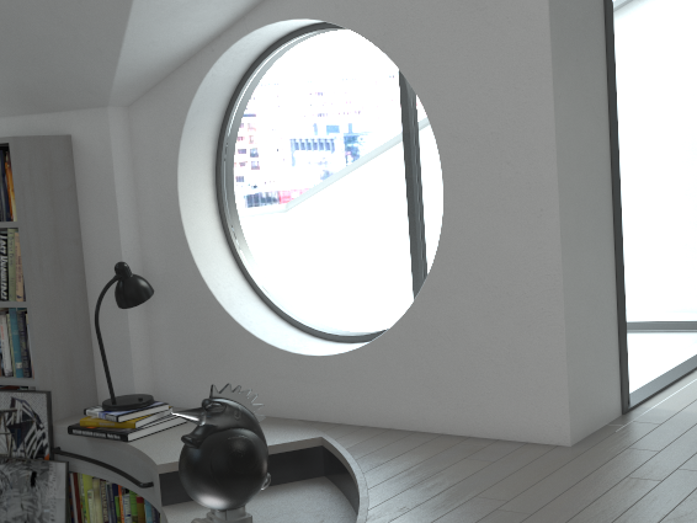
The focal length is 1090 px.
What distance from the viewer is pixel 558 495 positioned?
3.61 metres

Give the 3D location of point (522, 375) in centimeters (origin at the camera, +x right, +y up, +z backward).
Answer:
(69, -45, -426)

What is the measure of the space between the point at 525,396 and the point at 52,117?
2.77m

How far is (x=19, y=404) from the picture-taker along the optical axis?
17.4 ft

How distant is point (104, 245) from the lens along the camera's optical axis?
539 centimetres

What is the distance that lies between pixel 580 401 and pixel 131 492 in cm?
203

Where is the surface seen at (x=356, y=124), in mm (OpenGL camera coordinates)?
(272, 4386, -35196)

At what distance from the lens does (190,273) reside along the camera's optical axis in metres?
5.26

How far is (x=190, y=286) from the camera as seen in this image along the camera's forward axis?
5265 millimetres

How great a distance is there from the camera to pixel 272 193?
35.1 metres

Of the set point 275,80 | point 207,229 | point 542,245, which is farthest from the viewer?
point 275,80

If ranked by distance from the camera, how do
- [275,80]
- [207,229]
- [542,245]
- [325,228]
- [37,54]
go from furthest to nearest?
1. [275,80]
2. [325,228]
3. [207,229]
4. [37,54]
5. [542,245]

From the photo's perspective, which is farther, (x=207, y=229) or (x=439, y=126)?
(x=207, y=229)

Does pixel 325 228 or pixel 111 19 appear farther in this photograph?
pixel 325 228

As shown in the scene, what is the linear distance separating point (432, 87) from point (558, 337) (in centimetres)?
111

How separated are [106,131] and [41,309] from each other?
2.95 feet

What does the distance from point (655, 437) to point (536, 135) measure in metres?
1.27

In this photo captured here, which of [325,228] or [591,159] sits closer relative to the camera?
[591,159]

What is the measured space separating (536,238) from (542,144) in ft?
1.17

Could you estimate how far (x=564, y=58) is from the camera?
13.5 feet

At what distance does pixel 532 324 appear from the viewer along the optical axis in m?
4.21

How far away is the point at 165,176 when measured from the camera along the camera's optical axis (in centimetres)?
527

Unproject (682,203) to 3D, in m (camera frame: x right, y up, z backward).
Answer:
(8.49, 1.47, -27.28)
